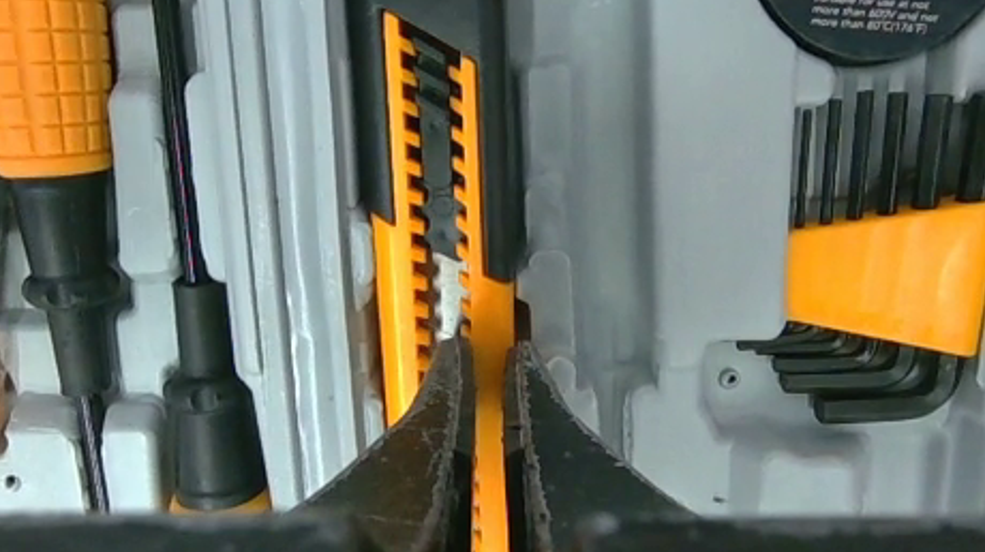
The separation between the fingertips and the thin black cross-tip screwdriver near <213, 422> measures 5.2 cm.
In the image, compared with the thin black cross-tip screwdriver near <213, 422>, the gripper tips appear higher.
